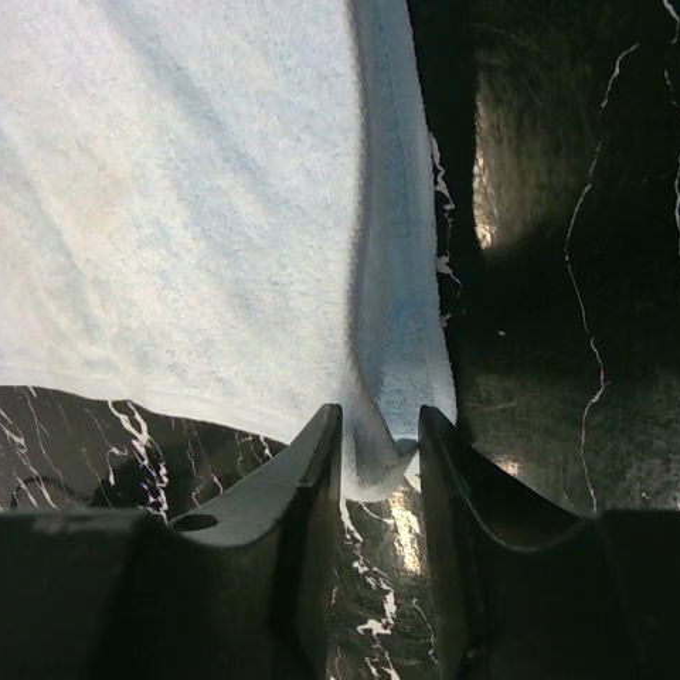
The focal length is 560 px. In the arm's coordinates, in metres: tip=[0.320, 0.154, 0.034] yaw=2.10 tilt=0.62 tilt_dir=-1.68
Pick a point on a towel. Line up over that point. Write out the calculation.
Towel: at (180, 191)
Spot straight below the gripper: (416, 380)
Offset right in the image ~ -0.082 m
Offset up in the image ~ 0.048 m
Image right, in the arm's axes = (cos(yaw), sin(yaw)) = (cos(2.10), sin(2.10)) = (-0.505, 0.863)
Image up, in the arm's axes = (-sin(yaw), cos(yaw)) = (-0.863, -0.505)
Move = offset right * image right + offset up * image up = -0.082 * (-0.505, 0.863) + 0.048 * (-0.863, -0.505) = (0.000, -0.095) m
New position = tip + move = (0.320, 0.154) + (0.000, -0.095) = (0.320, 0.059) m
Distance to move = sqrt(0.000**2 + (-0.095)**2) = 0.095 m
Lined up to begin with (within 0.02 m)? 0.095 >= 0.02, so no
